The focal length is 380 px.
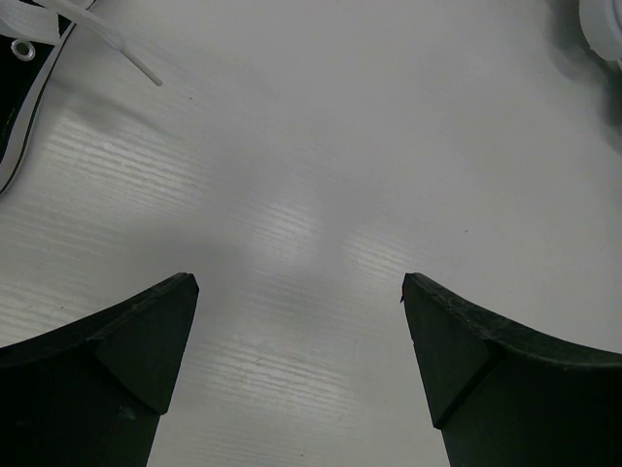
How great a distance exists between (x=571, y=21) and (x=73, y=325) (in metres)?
0.446

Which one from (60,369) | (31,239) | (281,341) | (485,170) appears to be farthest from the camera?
(485,170)

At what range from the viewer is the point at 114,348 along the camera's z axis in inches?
3.56

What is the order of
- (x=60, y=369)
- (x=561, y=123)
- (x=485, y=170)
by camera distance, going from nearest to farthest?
(x=60, y=369), (x=485, y=170), (x=561, y=123)

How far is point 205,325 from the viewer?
23.5 cm

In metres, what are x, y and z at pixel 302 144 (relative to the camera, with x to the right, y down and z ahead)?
(-0.007, -0.063, 0.252)

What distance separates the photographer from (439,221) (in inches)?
11.77

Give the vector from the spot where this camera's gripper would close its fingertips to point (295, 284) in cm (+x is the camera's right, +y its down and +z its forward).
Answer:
(-0.6, 1.4, 10.7)

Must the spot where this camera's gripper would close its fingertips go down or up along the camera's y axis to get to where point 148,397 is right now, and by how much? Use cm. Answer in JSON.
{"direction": "down", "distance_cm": 2.9}

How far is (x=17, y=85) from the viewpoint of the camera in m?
0.169

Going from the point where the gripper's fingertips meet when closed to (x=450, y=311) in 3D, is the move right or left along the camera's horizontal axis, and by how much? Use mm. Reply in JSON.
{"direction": "right", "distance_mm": 42}

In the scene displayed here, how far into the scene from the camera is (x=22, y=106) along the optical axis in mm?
176

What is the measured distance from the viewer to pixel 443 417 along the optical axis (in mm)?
108

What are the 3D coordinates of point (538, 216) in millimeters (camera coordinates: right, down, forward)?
(204, -20, 341)

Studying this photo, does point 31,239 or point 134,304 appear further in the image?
point 31,239

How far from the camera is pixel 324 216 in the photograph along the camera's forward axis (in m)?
0.261

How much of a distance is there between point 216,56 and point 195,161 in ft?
0.211

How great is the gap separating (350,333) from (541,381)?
218 mm

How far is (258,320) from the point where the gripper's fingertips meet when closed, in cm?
10.9

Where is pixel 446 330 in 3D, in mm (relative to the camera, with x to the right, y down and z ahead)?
(37, 25, 105)

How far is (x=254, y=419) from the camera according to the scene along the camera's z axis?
25.0 centimetres

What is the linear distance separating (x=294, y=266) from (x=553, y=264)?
25.6 centimetres

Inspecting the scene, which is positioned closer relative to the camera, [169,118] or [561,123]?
[169,118]

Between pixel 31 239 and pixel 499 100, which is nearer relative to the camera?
pixel 31 239

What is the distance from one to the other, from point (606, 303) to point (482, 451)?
15.82 inches

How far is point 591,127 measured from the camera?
1.191 ft

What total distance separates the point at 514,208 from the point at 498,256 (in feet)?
0.147
